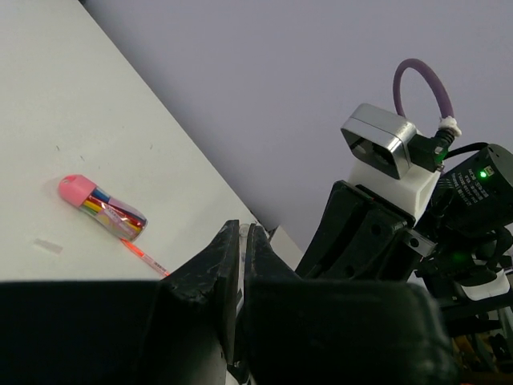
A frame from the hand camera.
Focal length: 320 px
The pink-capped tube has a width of 4.0 cm.
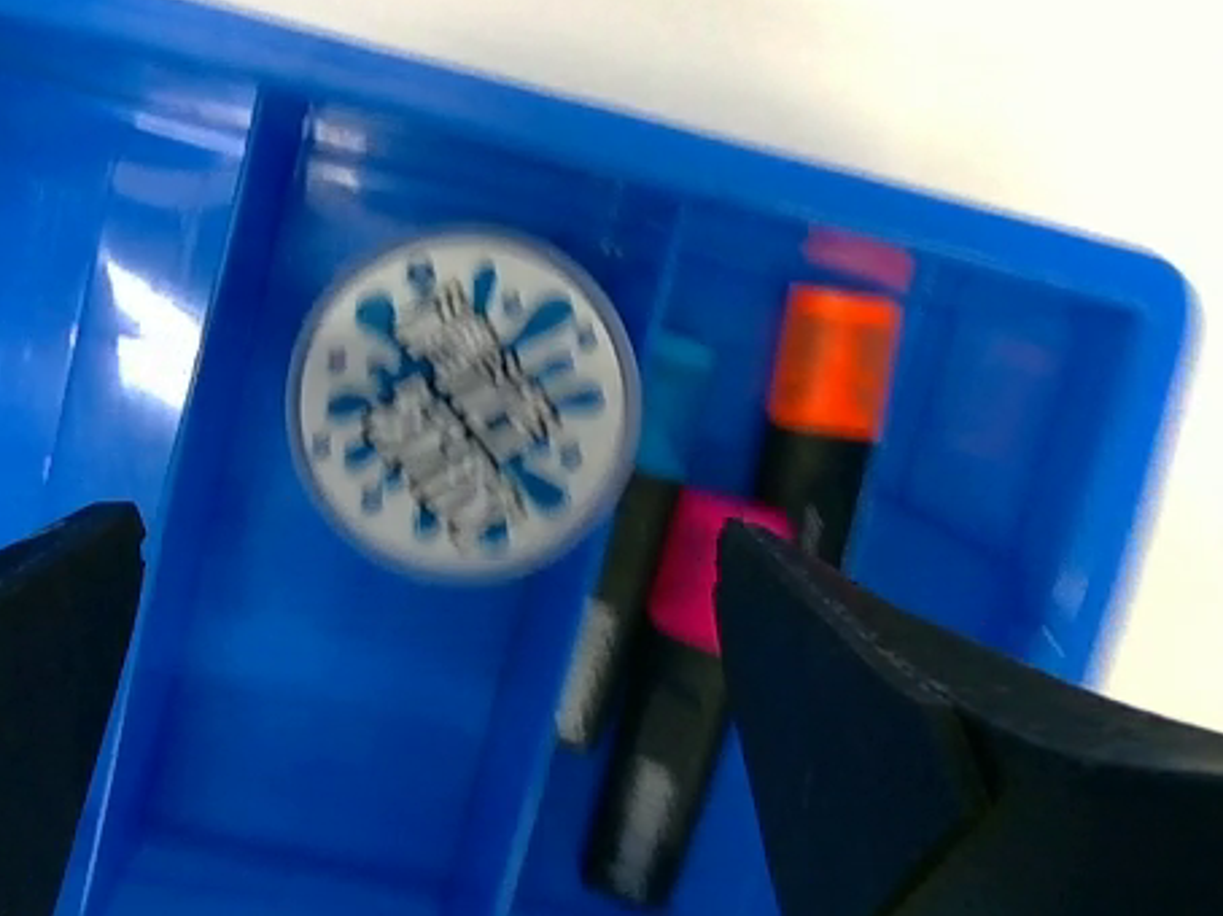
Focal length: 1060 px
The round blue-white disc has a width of 6.1 cm.
